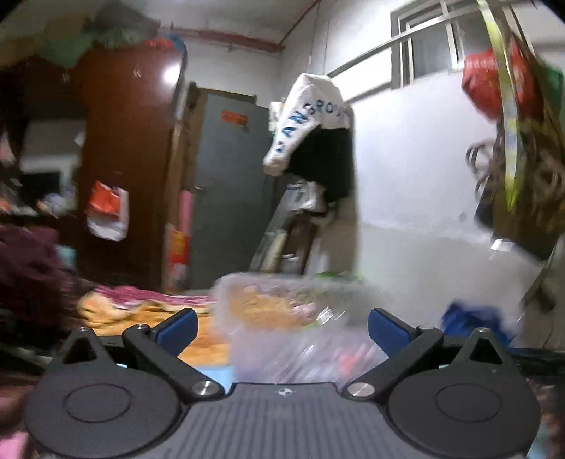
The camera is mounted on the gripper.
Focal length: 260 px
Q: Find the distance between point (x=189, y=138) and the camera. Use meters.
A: Approximately 2.422 meters.
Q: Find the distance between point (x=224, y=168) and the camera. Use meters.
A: Approximately 2.507 meters.
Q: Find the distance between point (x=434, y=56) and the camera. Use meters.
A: Approximately 0.836 meters.
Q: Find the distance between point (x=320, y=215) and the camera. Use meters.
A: Approximately 1.476 meters.
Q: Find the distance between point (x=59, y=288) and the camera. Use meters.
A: Approximately 0.604 meters.
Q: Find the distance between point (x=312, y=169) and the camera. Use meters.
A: Approximately 1.244 meters.
